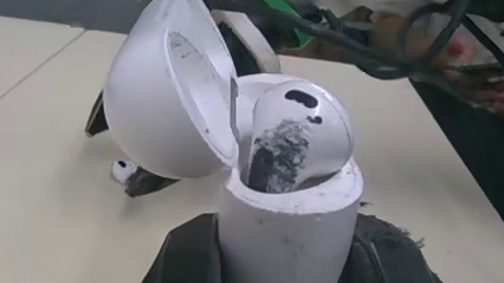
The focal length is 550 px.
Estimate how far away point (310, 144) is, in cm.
7.3
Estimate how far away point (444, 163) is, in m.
0.484
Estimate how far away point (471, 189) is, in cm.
42.7
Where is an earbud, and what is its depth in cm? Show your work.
Location: (301, 142)
Opposite edges: (297, 188), (307, 82)
Size in pixels = sqrt((307 - 297)**2 + (188 - 82)**2) = 106 px
True size ~ 1.5 cm
Distance = focal length * true size / size in pixels = 550 * 1.5 / 106 = 7.8 cm
